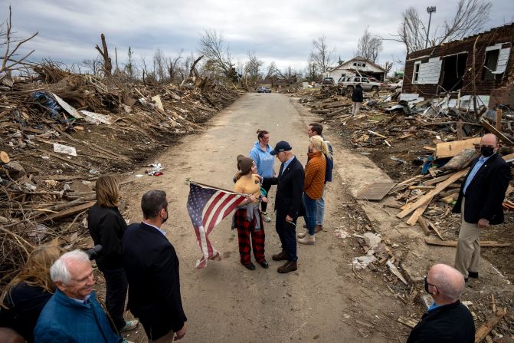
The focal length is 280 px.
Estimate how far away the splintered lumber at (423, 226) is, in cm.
548.0
